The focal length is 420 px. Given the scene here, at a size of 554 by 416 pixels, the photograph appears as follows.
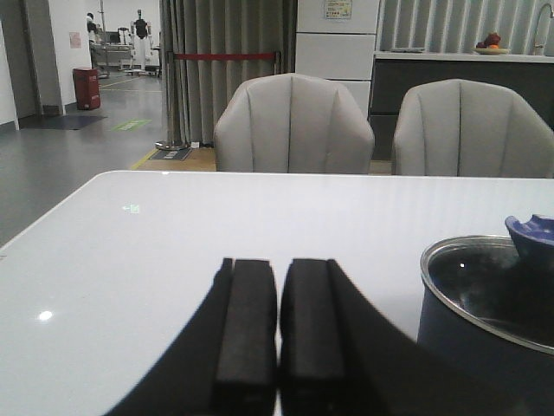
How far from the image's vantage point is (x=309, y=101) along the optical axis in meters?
1.296

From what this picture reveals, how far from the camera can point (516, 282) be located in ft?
1.311

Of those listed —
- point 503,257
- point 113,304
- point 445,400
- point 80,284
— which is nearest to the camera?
point 445,400

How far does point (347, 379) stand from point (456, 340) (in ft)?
0.861

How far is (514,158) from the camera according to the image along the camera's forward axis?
4.063 ft

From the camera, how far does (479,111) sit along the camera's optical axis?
127.7cm

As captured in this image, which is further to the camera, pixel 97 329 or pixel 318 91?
pixel 318 91

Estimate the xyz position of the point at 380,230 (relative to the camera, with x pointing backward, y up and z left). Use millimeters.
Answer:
(-633, -63, -153)

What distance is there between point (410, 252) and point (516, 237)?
10.28 inches

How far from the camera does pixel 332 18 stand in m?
2.782

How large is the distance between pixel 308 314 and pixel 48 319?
0.410 m

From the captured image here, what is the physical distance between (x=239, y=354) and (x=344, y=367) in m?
0.019

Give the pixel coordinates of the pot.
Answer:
(485, 321)

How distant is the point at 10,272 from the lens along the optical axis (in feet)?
1.610

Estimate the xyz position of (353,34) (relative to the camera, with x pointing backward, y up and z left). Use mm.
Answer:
(-2777, 1005, -494)

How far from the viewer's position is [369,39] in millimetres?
2766

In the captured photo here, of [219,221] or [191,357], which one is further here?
[219,221]

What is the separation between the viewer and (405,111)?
4.089 feet
